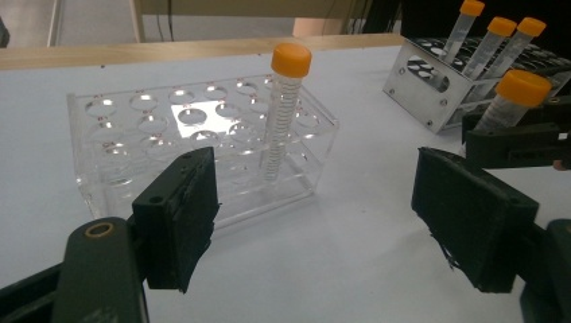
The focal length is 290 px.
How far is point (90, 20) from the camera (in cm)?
196.7
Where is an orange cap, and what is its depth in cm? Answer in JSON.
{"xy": [292, 55], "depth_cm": 15.2}
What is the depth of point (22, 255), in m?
0.173
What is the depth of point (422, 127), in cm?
35.3
